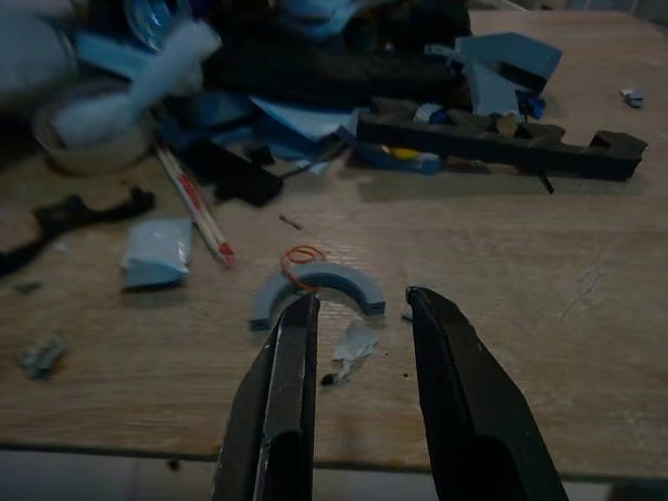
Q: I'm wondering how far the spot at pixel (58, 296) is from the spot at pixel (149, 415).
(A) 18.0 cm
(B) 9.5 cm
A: (B)
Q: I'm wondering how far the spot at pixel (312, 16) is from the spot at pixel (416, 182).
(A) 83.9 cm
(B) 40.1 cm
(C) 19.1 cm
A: (C)
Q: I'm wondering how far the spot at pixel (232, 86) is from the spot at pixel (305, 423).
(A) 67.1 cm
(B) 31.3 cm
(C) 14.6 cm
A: (B)
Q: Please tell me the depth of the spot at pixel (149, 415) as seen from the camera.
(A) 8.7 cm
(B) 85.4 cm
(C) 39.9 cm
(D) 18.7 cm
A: (D)
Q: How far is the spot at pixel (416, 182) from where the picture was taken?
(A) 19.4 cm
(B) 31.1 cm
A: (B)
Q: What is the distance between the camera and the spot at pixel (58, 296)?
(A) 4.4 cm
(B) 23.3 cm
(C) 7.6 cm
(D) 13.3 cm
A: (B)
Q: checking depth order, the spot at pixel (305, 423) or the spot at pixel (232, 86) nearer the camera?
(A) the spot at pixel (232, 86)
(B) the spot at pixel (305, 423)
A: (B)
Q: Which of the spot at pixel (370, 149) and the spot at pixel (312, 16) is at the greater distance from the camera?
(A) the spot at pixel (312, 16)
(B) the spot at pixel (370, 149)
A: (A)
